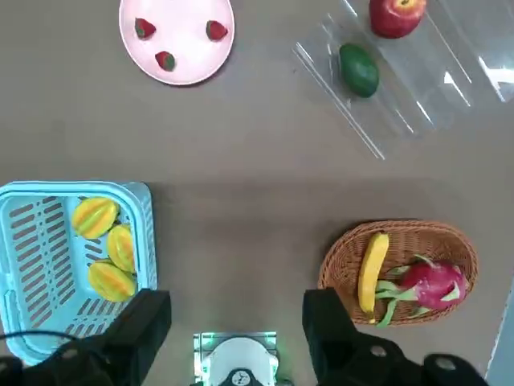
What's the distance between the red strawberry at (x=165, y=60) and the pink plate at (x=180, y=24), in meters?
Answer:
0.070 metres
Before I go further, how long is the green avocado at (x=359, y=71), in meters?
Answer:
0.095 metres
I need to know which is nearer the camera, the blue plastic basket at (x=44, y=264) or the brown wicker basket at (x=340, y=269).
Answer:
The blue plastic basket
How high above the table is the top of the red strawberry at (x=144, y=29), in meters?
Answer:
0.027 metres
